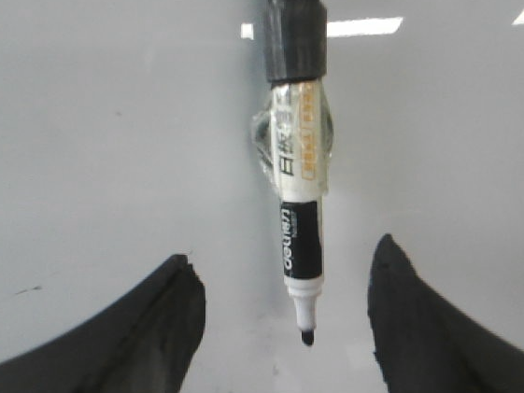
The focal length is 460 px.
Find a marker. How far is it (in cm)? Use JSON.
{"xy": [296, 12], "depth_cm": 12.8}
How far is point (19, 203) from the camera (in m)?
0.165
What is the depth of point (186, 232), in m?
0.176
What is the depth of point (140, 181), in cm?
16.8
